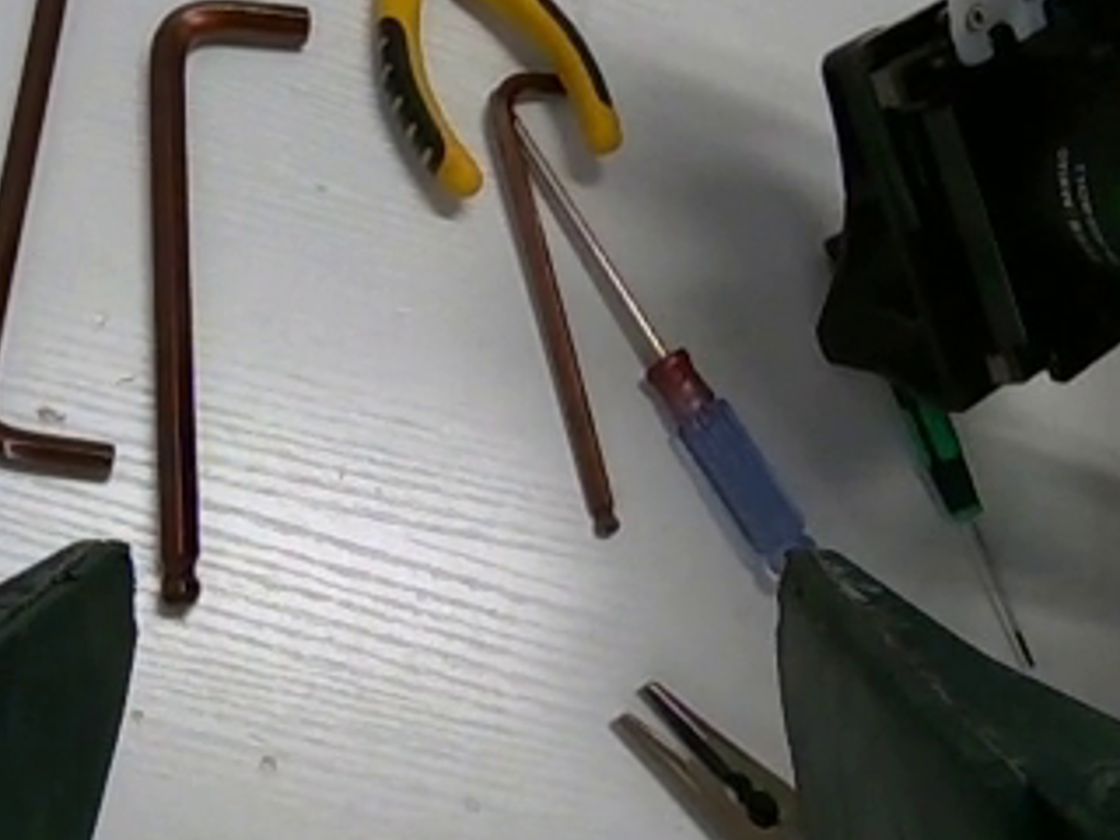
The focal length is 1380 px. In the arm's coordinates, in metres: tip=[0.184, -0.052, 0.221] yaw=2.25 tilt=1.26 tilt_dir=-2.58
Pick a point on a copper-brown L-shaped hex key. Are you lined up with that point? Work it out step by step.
Copper-brown L-shaped hex key: pixel (201, 22)
Going straight down, the gripper lands at: (176, 768)
Offset right in the picture ≈ -0.013 m
Offset up in the picture ≈ 0.206 m
Picture right, in the arm's axes = (cos(yaw), sin(yaw)) = (cos(2.25), sin(2.25)) = (-0.628, 0.778)
Picture up, in the arm's axes = (-sin(yaw), cos(yaw)) = (-0.778, -0.628)
Move = offset right * picture right + offset up * picture up = -0.013 * (-0.628, 0.778) + 0.206 * (-0.778, -0.628) = (-0.152, -0.139) m
Target = tip + move = (0.184, -0.052) + (-0.152, -0.139) = (0.032, -0.191) m
Length of the move = sqrt((-0.152)^2 + (-0.139)^2) = 0.206 m
Lined up (within 0.02 m)? 0.206 >= 0.02, so no
